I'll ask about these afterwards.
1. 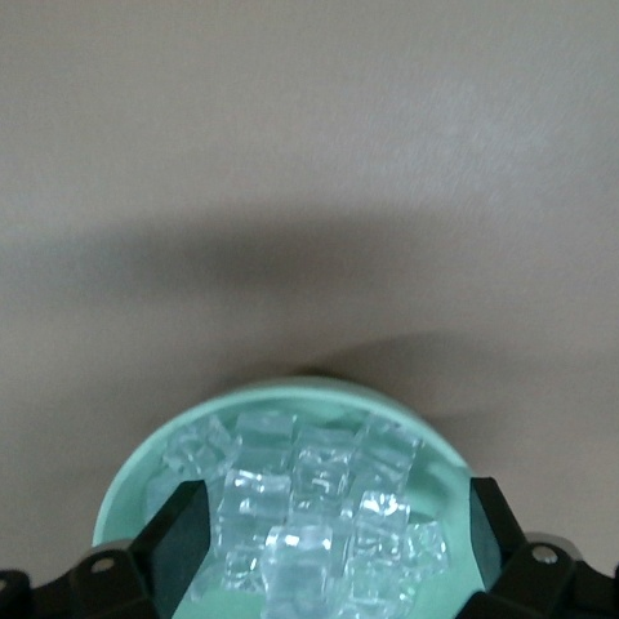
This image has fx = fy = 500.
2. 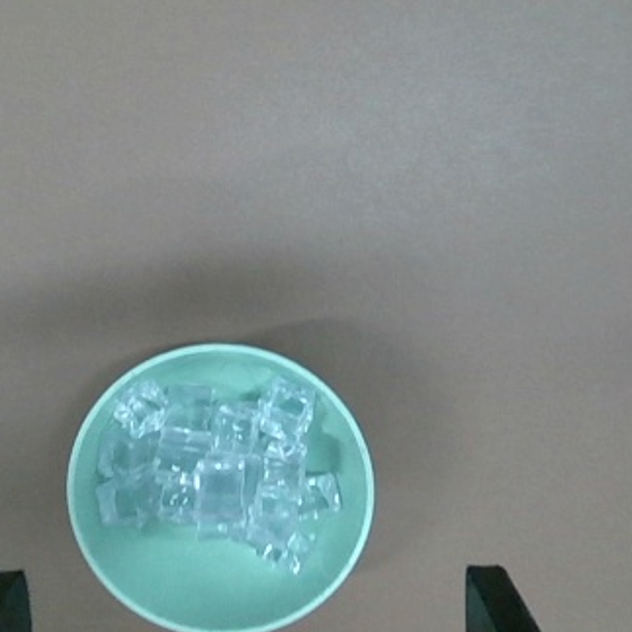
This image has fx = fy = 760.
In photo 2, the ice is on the left.
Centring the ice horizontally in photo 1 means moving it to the left.
